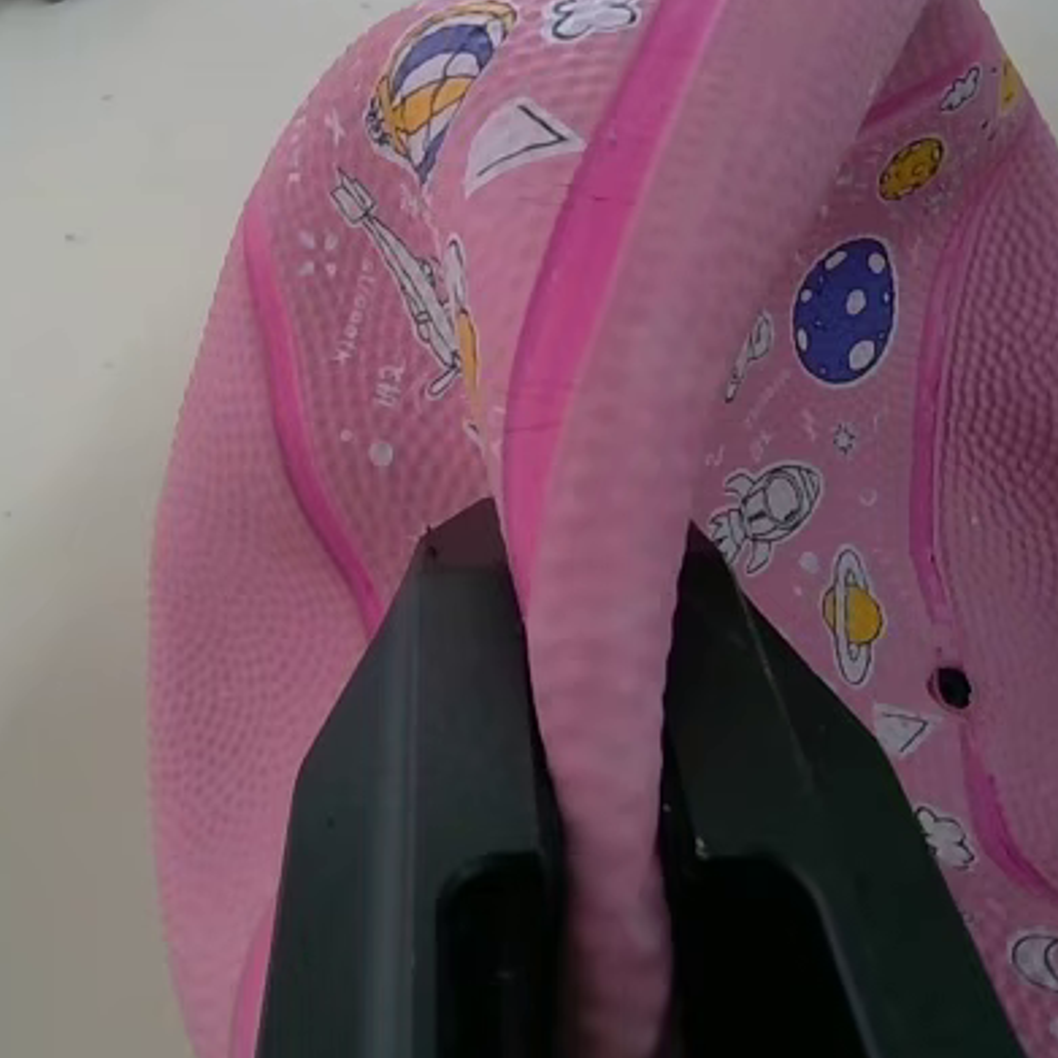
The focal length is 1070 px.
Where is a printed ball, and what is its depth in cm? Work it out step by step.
Pixel: (842, 307)
Endpoints: (844, 242), (844, 382)
Size in pixels = 382 − 242 = 140 px
True size ≈ 1.8 cm
Depth = focal length × true size / size in pixels = 1070 × 1.8 / 140 = 13.8 cm
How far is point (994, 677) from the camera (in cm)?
14.5
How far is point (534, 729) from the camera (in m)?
0.061
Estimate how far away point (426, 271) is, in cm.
11.4
